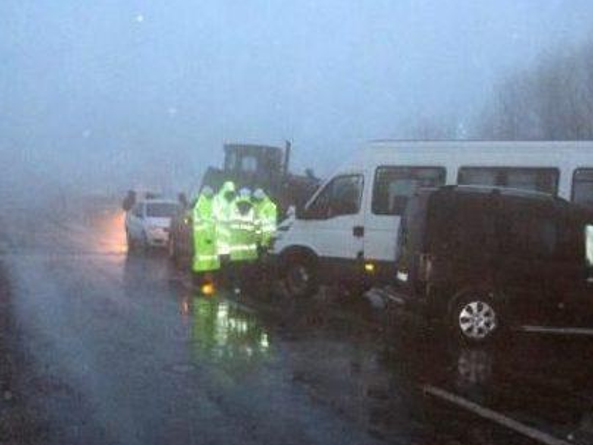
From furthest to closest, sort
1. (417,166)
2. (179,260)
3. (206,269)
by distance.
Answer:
(179,260), (206,269), (417,166)

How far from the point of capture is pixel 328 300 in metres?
15.5

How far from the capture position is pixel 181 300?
14702 mm

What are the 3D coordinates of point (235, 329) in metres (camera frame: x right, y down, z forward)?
(-0.77, 1.36, 11.75)

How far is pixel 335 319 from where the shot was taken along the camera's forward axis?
13.1 meters

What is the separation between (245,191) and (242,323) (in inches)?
217

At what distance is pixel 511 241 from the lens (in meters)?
11.2

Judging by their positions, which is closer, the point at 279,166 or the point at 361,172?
the point at 361,172

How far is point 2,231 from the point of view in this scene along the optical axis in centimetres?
3546

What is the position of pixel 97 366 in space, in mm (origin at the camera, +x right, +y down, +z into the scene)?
(-1942, 1410, 9183)

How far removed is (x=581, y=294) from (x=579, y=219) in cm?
92

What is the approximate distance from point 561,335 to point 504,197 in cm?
216

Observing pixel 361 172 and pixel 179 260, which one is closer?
pixel 361 172

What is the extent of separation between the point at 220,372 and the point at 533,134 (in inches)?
1611

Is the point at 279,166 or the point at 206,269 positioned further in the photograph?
the point at 279,166

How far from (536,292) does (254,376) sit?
400 centimetres

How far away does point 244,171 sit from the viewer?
2442cm

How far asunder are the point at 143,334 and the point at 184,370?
2.34m

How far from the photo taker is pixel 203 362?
31.1 feet

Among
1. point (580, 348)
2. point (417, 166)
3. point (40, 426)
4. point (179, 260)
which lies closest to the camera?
point (40, 426)

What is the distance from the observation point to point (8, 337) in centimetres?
1092

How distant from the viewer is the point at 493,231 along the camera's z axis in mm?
11182

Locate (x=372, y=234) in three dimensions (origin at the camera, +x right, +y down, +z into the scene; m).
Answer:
(1.17, 0.18, 14.31)
